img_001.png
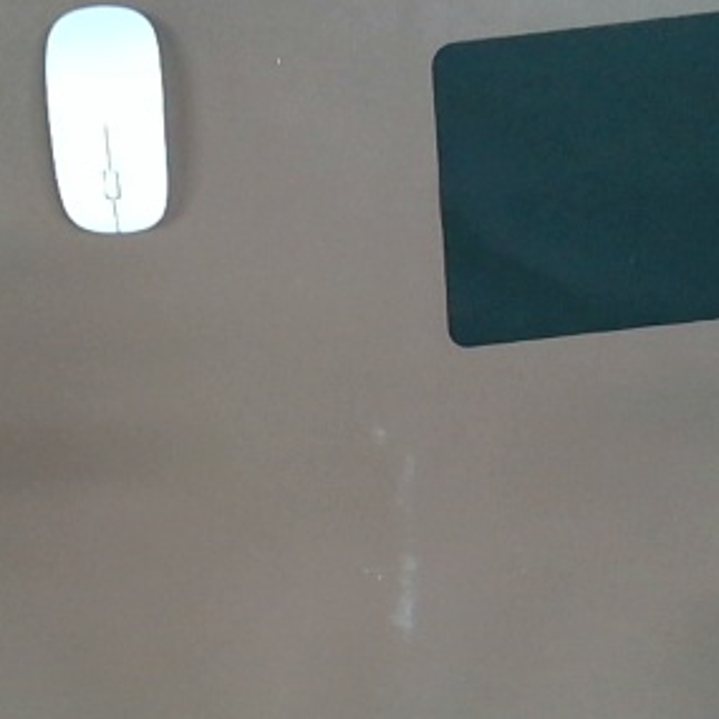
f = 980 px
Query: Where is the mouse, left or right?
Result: left
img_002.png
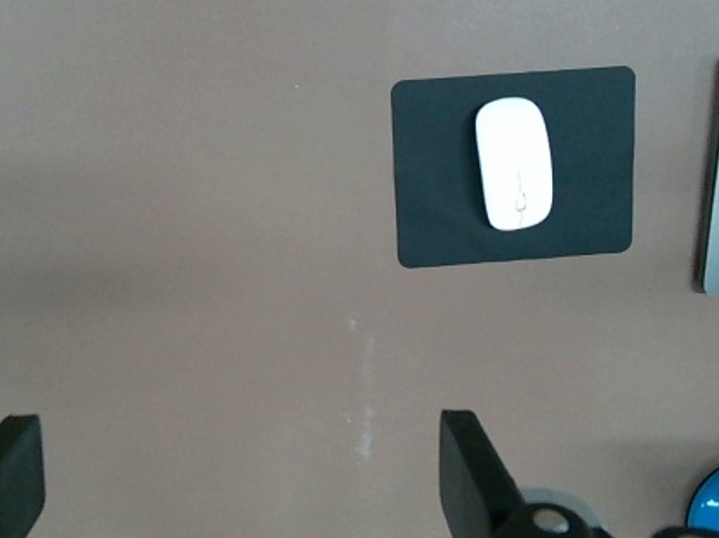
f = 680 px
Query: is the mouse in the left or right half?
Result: right
